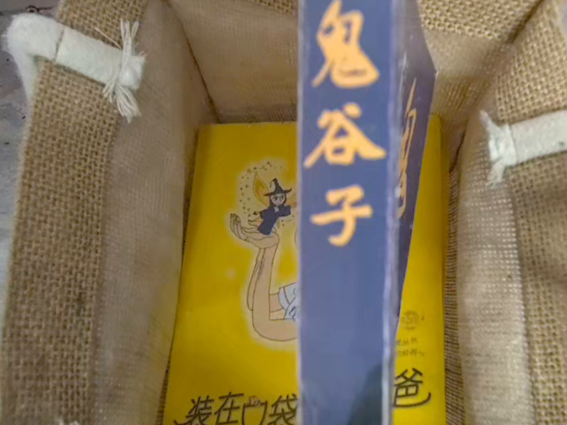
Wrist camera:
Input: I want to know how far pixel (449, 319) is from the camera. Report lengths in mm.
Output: About 227 mm.
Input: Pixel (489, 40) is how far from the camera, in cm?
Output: That's 18.4 cm.
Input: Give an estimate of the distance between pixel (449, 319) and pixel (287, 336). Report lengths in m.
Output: I'd say 0.084 m.
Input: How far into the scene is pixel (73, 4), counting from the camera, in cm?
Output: Looks like 19.1 cm.
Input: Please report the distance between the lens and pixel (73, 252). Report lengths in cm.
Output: Somewhere near 18.2 cm.
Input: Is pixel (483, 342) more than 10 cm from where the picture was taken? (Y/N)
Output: Y
